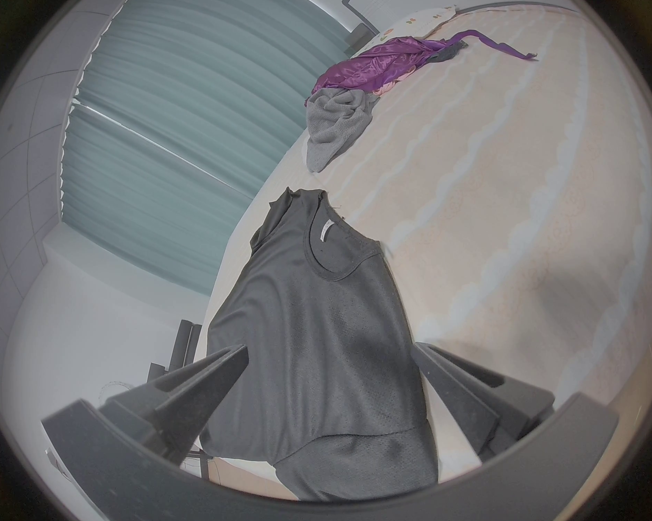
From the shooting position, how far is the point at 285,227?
370mm

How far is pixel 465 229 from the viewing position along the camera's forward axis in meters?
0.109

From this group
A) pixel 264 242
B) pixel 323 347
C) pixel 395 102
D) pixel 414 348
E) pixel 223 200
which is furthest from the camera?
pixel 223 200

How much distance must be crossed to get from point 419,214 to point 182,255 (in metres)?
2.475

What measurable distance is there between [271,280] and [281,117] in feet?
5.040

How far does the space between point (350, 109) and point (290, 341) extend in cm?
42.3

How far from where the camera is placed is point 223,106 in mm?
1023

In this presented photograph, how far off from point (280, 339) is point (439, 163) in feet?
0.893

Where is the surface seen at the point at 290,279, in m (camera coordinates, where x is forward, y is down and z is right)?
(0.262, 0.029, -0.052)

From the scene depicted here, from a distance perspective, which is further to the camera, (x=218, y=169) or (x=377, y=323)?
(x=218, y=169)

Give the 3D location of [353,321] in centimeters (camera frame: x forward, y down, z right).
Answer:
(14.6, 5.2, 2.3)

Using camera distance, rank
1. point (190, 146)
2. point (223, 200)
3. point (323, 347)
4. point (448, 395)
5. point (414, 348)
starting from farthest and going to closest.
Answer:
point (223, 200)
point (190, 146)
point (323, 347)
point (414, 348)
point (448, 395)

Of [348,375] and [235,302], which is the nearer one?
[348,375]

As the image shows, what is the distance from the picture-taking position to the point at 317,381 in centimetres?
14.5

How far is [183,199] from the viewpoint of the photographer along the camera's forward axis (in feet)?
4.679

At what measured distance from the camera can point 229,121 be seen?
1.118m

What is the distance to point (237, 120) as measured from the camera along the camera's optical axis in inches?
44.54

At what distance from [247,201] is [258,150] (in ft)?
1.667

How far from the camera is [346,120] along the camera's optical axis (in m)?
0.288

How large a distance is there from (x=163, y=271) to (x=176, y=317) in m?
0.636

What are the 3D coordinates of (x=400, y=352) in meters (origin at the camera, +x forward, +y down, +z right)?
(0.105, 0.060, 0.049)

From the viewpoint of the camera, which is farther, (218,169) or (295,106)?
(218,169)

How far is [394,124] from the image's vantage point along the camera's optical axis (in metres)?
0.230
